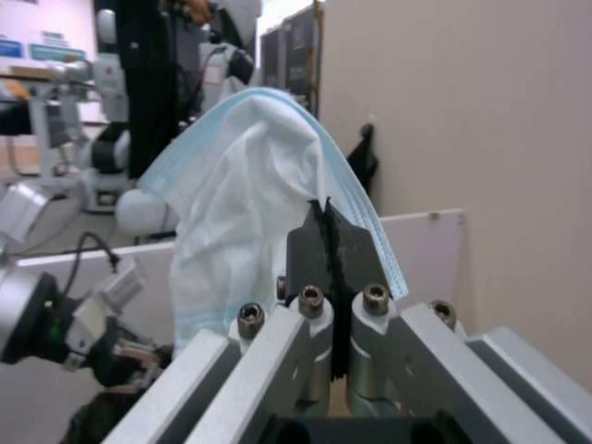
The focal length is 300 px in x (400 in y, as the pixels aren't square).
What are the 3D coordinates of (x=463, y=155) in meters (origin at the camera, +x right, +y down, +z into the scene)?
(0.641, -0.192, 1.147)

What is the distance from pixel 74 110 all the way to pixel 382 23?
1.946 meters

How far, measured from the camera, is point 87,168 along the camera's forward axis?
73.88 inches

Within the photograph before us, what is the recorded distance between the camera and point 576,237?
85.1 centimetres

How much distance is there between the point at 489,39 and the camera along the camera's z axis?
1.029 metres

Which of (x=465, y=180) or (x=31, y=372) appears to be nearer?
(x=31, y=372)

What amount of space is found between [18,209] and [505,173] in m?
1.222

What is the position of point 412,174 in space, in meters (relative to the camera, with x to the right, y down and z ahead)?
(0.538, -0.164, 1.391)

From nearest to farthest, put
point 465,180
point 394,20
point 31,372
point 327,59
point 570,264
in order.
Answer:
point 31,372
point 570,264
point 465,180
point 394,20
point 327,59

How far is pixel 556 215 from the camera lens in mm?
890

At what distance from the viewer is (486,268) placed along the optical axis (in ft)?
3.587

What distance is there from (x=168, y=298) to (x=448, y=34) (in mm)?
1220

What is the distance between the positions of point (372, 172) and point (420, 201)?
34.4 centimetres

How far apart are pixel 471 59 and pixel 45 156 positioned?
2.645 metres

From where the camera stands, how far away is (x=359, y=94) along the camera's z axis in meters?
1.709

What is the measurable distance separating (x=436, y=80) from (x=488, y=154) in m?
0.330

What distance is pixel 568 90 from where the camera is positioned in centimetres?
84.5

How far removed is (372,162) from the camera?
161.4cm

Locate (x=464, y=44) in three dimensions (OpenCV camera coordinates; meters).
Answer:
(0.625, -0.494, 1.114)

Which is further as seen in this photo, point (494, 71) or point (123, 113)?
point (123, 113)

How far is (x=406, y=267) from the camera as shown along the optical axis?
41.85 inches

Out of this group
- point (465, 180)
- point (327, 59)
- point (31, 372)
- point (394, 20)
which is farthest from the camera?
point (327, 59)

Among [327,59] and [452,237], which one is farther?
[327,59]
